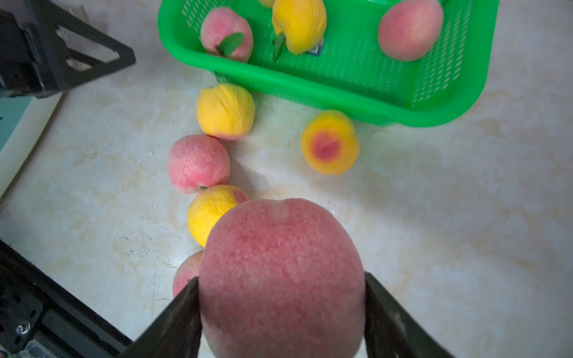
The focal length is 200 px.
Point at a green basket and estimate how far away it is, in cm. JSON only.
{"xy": [422, 92], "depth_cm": 27.5}
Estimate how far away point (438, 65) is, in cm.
26.0
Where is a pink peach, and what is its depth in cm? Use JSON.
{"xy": [198, 160], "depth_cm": 24.1}
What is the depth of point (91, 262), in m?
0.302
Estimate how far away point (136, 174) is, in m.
0.322
